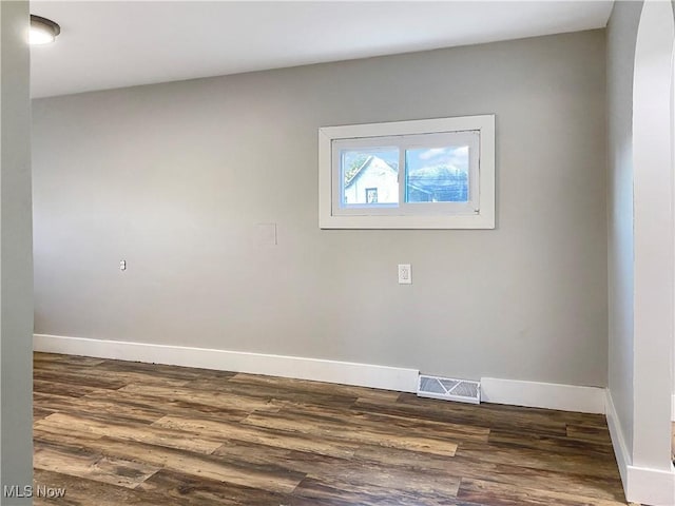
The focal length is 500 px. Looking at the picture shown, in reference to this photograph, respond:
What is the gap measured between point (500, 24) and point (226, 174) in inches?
84.8

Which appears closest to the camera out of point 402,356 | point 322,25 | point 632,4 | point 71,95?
point 632,4

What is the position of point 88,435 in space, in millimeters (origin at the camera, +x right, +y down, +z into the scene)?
(-1321, 969, 2629)

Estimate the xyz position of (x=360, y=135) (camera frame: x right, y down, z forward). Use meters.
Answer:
(0.16, -0.80, 3.39)

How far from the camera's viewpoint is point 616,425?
2.43m

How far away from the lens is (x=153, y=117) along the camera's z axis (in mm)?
4039

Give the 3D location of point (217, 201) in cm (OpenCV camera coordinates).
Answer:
(-93, -40, 385)

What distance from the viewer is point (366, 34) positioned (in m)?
2.95

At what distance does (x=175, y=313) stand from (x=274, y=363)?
0.96 m

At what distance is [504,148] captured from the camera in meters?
3.08

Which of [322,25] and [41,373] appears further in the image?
[41,373]

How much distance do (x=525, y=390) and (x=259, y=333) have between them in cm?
189

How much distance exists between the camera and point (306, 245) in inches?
141

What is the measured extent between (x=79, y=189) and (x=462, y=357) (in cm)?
349

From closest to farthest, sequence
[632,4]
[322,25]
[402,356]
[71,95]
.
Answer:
[632,4] < [322,25] < [402,356] < [71,95]

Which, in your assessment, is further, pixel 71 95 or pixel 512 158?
pixel 71 95

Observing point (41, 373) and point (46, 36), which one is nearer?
point (46, 36)

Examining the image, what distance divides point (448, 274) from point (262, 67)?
1.98m

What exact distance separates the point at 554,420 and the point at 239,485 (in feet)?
5.93

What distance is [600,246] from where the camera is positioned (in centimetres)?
291

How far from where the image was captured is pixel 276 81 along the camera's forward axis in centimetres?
362

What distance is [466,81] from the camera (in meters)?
3.15

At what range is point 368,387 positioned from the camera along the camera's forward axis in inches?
134
